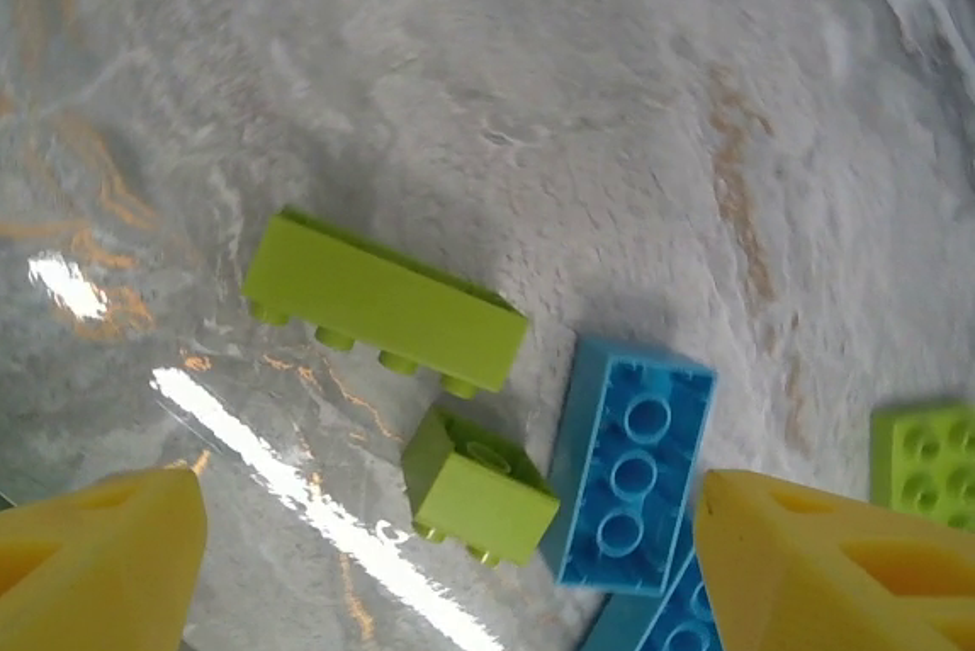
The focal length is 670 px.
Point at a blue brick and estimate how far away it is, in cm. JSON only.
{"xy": [637, 403], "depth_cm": 17.8}
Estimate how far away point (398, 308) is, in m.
0.150
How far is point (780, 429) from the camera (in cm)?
20.6
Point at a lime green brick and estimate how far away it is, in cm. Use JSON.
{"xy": [474, 488], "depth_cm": 15.8}
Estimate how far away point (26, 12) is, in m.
0.158
